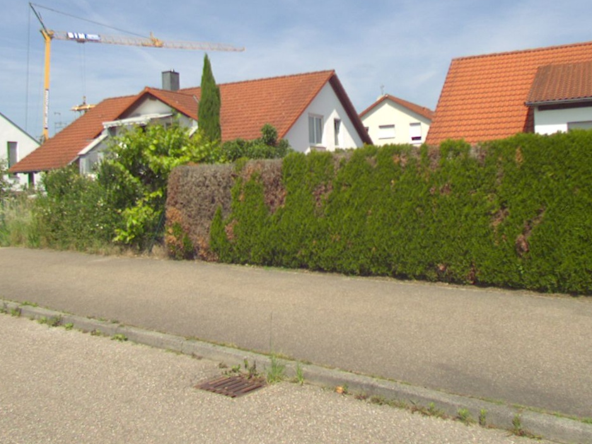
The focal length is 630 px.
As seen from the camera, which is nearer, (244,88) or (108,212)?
(108,212)

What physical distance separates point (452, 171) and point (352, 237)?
163 centimetres

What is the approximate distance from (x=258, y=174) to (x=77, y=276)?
3.24 m

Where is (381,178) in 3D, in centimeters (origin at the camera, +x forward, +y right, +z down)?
(850, 113, -57)

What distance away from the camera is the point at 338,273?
8.96 m

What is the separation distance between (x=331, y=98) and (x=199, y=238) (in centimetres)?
1842

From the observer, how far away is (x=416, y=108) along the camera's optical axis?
1936 inches

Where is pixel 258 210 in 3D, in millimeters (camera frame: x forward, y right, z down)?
(9849, -598, -173)

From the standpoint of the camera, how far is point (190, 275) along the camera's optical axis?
950cm

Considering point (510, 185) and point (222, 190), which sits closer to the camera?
point (510, 185)

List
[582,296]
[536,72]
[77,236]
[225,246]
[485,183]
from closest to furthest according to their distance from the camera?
1. [582,296]
2. [485,183]
3. [225,246]
4. [77,236]
5. [536,72]

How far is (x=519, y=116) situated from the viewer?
19992mm

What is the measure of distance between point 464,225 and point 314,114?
19.1 metres

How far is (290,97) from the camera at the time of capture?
25.8 metres

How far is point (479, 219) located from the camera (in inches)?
303

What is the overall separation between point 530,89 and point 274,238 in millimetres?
12384

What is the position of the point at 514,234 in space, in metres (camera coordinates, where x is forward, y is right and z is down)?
(7.46, 2.51, 0.13)

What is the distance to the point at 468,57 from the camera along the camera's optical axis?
24.1m

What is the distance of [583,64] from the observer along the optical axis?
20963 mm

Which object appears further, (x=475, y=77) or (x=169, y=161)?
(x=475, y=77)

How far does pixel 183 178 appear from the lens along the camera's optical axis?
11126 mm

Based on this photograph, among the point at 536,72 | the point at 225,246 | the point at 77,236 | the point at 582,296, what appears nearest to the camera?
the point at 582,296

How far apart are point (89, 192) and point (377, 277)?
715 cm
